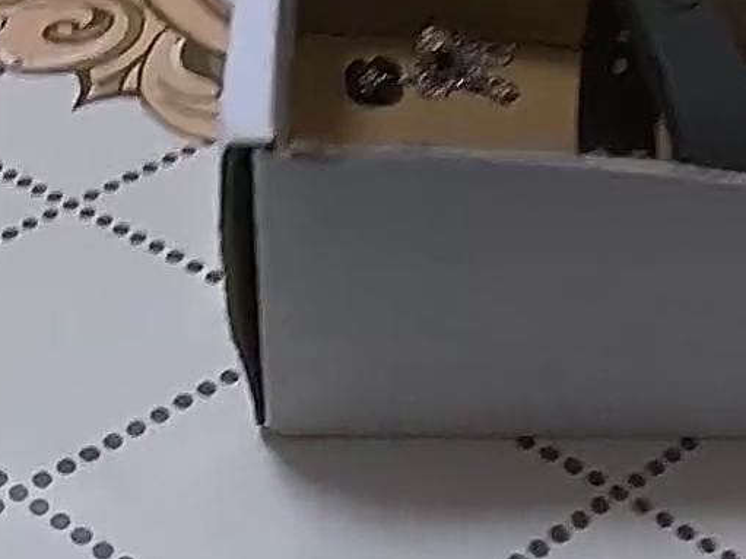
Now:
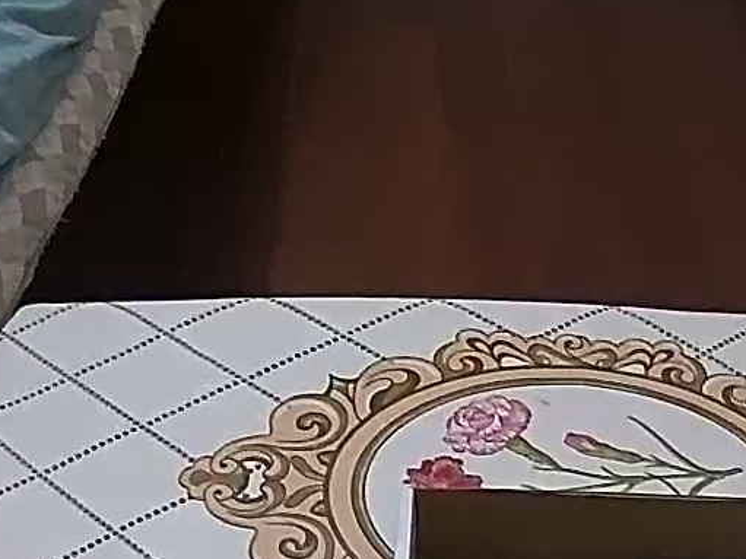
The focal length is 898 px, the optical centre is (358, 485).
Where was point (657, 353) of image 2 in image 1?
out of view
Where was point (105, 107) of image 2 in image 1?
out of view
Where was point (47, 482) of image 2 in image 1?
out of view
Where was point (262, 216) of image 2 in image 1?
out of view
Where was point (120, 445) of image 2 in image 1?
out of view
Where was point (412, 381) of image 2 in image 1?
out of view
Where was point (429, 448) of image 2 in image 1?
out of view
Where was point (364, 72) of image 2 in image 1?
out of view
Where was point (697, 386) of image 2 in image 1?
out of view
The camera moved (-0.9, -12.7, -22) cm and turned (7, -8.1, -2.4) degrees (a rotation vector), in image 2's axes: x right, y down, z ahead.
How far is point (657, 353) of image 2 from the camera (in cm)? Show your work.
Match in image 1: out of view, so can't triangulate
Depth by eye: about 50.6 cm
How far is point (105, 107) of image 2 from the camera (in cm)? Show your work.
Match in image 1: out of view, so can't triangulate
Depth by eye: about 74.2 cm
